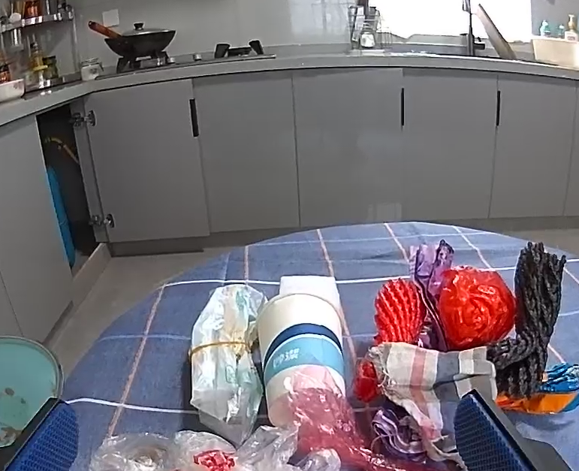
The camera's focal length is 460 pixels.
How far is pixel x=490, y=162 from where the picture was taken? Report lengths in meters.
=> 1.867m.
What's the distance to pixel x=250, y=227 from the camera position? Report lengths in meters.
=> 1.947m.
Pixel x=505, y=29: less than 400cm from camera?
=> Yes.
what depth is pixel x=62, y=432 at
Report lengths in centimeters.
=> 9.2cm.
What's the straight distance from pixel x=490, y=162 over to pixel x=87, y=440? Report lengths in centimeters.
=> 194.4cm.
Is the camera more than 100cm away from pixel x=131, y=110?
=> Yes.
